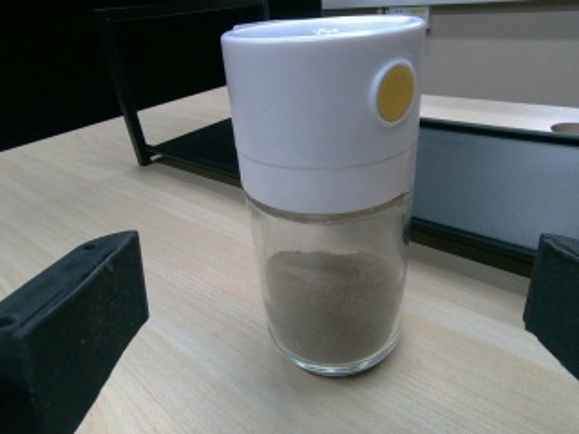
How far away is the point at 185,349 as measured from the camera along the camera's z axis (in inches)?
7.41

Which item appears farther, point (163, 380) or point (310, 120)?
point (163, 380)

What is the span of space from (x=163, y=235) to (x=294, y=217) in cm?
18.5

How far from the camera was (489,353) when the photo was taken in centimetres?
16.8

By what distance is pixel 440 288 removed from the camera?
0.207m

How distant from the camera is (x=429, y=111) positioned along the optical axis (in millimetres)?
498

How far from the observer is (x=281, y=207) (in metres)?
0.124

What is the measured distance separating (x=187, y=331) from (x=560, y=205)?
0.246 m

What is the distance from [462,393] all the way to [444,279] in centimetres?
7.3

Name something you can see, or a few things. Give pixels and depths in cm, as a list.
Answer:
- white-capped shaker (330, 190): 11.6 cm

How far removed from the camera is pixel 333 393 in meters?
0.159

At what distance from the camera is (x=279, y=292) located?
0.152 m

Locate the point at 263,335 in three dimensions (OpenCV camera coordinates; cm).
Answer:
(-1.3, 5.8, 19.2)

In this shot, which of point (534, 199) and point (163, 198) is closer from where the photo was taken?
point (534, 199)

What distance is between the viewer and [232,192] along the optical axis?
340 mm

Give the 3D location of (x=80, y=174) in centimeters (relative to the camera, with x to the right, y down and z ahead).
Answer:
(-21.8, -4.4, 41.3)

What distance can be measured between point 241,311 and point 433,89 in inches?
66.33

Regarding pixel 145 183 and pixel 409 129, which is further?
pixel 145 183
